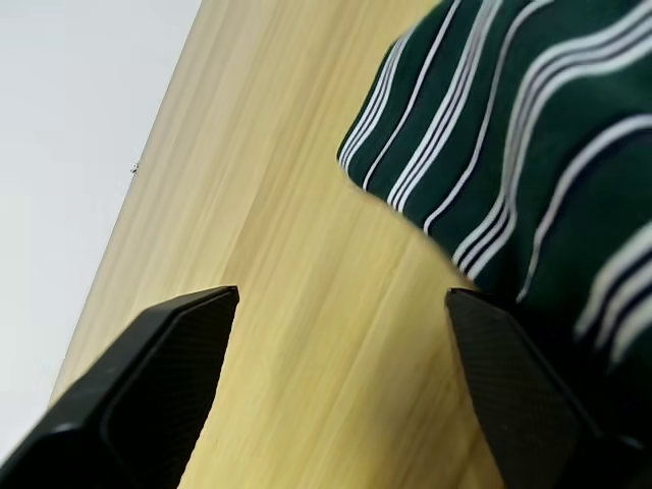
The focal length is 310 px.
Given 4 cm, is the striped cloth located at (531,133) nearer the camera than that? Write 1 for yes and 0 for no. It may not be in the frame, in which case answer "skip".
0

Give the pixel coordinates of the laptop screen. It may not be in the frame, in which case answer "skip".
skip

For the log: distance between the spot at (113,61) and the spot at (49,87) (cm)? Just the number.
10.1

